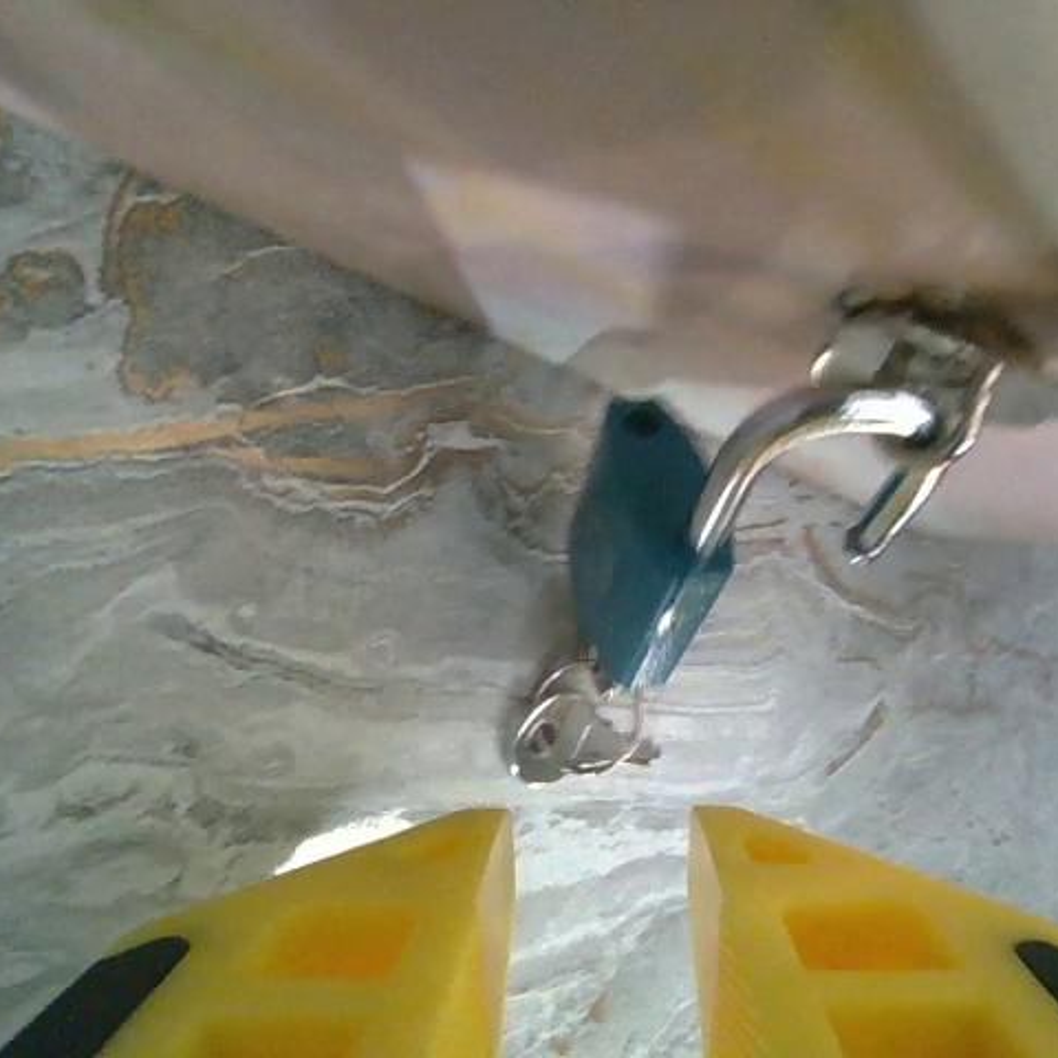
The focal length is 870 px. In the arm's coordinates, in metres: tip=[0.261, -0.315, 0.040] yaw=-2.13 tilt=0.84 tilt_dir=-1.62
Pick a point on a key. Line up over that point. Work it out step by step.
Key: at (569, 726)
Where the gripper would land: (462, 791)
Offset right in the image: about 0.018 m
Offset up in the image: about 0.004 m
Image right, in the arm's axes = (cos(yaw), sin(yaw)) = (cos(-2.13), sin(-2.13)) = (-0.531, -0.848)
Image up, in the arm's axes = (-sin(yaw), cos(yaw)) = (0.848, -0.531)
Move = offset right * image right + offset up * image up = 0.018 * (-0.531, -0.848) + 0.004 * (0.848, -0.531) = (-0.006, -0.017) m
Target = tip + move = (0.261, -0.315) + (-0.006, -0.017) = (0.255, -0.332) m
Distance to move = sqrt((-0.006)^2 + (-0.017)^2) = 0.018 m
Lined up before moving (within 0.02 m)? 0.018 < 0.02, so yes
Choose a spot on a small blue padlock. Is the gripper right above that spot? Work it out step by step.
Small blue padlock: at (640, 560)
Where the gripper would land: (462, 791)
Offset right in the image: about 0.005 m
Offset up in the image: about 0.031 m
Image right, in the arm's axes = (cos(yaw), sin(yaw)) = (cos(-2.13), sin(-2.13)) = (-0.531, -0.848)
Image up, in the arm's axes = (-sin(yaw), cos(yaw)) = (0.848, -0.531)
Move = offset right * image right + offset up * image up = 0.005 * (-0.531, -0.848) + 0.031 * (0.848, -0.531) = (0.024, -0.021) m
Target = tip + move = (0.261, -0.315) + (0.024, -0.021) = (0.285, -0.336) m
Distance to move = sqrt(0.024^2 + (-0.021)^2) = 0.032 m
Lined up (within 0.02 m)? 0.032 >= 0.02, so no
